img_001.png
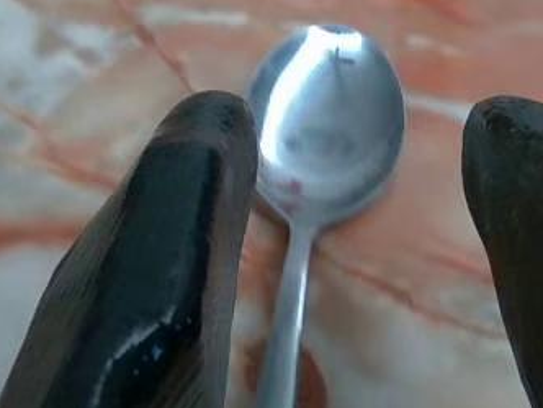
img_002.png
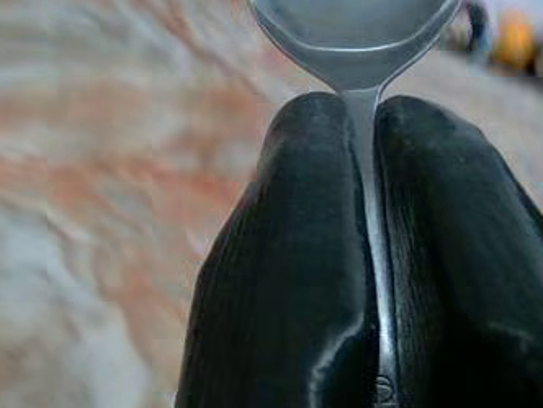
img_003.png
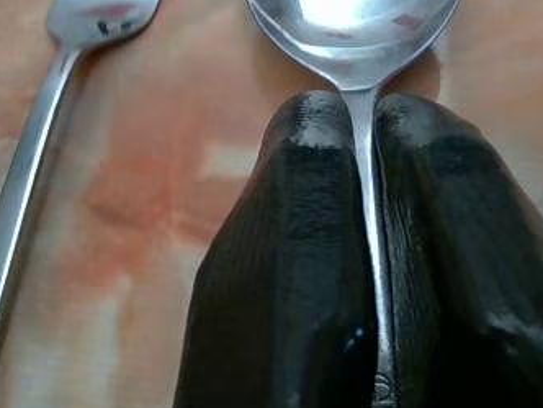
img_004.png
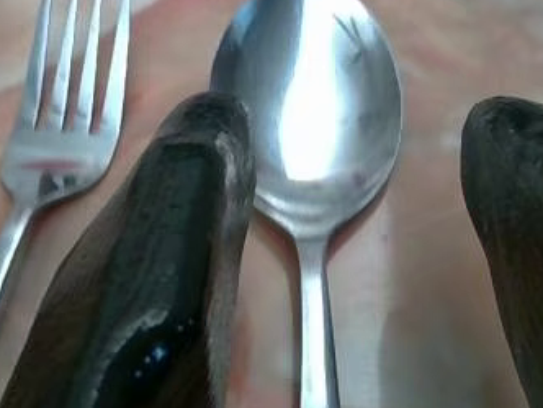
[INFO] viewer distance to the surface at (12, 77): 5.9 inches.
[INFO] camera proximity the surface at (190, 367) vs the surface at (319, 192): The surface at (190, 367).
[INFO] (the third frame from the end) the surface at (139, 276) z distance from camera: 10.5 inches.
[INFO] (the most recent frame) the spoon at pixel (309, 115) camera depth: 5.1 inches.
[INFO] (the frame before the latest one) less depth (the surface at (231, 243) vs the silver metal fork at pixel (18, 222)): The surface at (231, 243).
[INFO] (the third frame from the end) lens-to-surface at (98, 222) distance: 11.3 inches.
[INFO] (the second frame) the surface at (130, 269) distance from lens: 10.6 inches.
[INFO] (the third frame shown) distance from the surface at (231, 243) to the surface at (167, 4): 2.6 inches.
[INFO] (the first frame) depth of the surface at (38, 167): 6.1 inches.
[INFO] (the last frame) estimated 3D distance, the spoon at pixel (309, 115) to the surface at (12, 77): 2.8 inches.
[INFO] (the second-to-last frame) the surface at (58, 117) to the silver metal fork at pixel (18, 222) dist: 0.9 inches.
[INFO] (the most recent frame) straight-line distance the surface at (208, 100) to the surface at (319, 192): 1.4 inches.
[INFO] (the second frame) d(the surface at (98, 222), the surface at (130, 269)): 1.2 inches.
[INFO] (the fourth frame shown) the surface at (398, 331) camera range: 4.5 inches.
